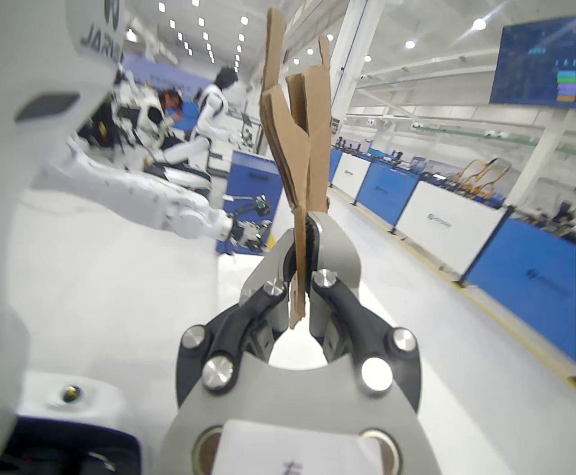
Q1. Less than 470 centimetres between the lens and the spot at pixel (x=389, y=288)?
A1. yes

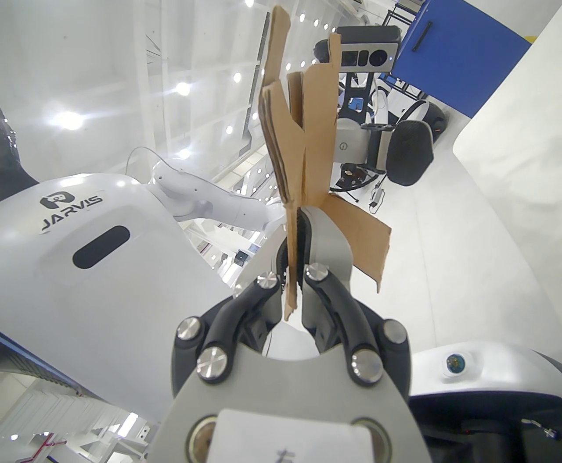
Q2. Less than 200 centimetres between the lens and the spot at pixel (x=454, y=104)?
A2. yes

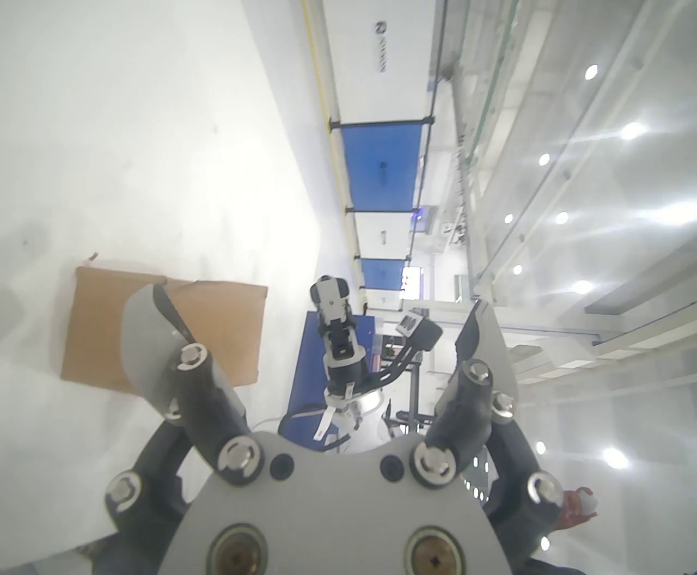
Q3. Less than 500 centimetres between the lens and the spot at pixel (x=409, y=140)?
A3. yes

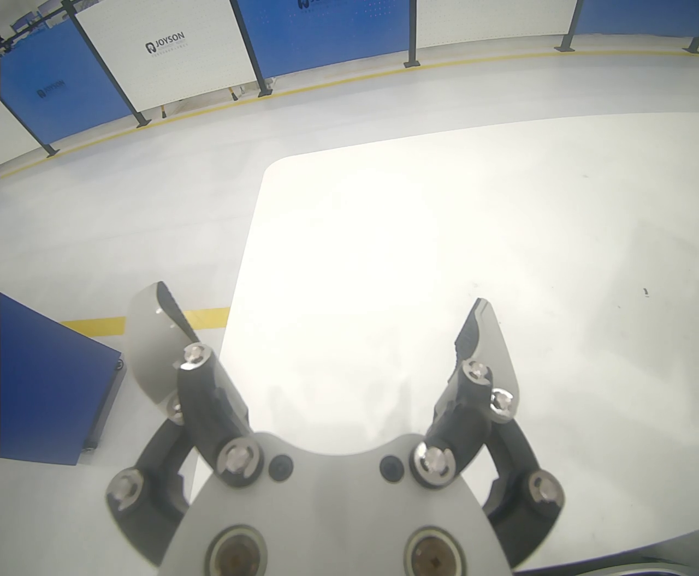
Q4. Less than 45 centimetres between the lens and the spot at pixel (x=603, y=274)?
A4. yes

